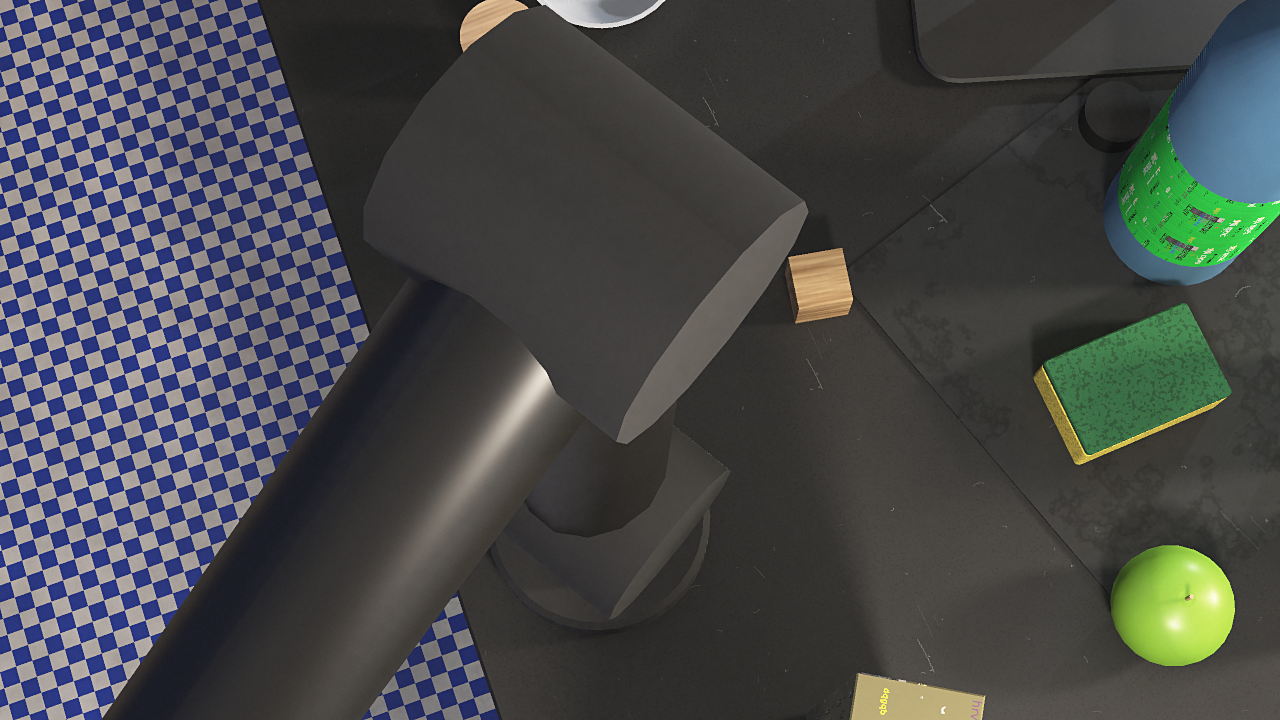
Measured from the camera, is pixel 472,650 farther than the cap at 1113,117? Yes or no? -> Yes
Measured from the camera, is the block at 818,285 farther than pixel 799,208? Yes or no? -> Yes
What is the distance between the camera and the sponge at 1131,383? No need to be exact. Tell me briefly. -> 110 centimetres, roughly.
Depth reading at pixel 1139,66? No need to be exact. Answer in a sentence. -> That's 118 centimetres.
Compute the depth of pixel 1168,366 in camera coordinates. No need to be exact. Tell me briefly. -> 110 centimetres or so.
